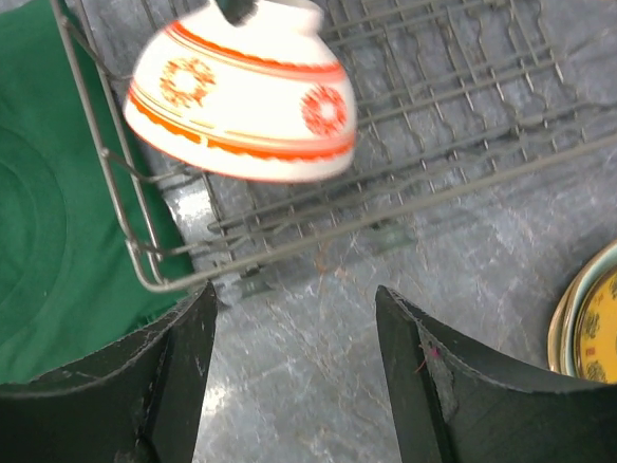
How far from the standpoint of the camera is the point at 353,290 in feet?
1.097

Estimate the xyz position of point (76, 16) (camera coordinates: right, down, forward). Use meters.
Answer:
(-0.188, -0.174, 0.332)

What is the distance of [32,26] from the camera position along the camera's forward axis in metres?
0.309

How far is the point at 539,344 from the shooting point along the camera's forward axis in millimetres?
344

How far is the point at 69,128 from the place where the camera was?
0.299m

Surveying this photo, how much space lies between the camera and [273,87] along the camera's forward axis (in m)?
0.157

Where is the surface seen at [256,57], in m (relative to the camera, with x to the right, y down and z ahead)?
(-0.020, -0.066, 0.157)

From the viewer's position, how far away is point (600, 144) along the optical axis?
26.2 cm

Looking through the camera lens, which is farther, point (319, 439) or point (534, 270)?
point (534, 270)

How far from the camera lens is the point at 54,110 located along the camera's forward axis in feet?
0.982

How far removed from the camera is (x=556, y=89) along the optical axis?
1.213 ft

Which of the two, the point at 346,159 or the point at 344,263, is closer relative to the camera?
the point at 346,159

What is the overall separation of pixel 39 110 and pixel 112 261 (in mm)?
123

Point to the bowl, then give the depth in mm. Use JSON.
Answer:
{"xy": [243, 87], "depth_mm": 156}

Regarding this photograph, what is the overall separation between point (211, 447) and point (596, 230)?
368 millimetres

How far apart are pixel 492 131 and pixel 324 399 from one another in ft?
0.860

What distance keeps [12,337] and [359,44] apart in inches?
13.92

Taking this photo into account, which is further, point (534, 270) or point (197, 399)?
point (534, 270)
